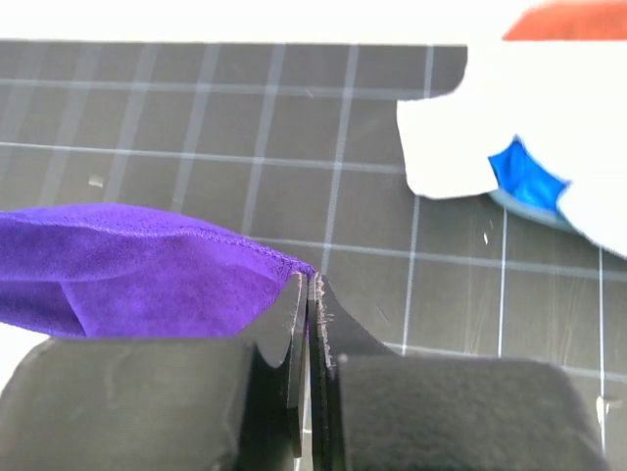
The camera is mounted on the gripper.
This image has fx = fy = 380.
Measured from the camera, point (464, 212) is 46.2 cm away.
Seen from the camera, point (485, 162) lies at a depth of 38.8 cm.
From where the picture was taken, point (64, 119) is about 58.0 cm away.
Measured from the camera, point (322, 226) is 48.4 cm away.
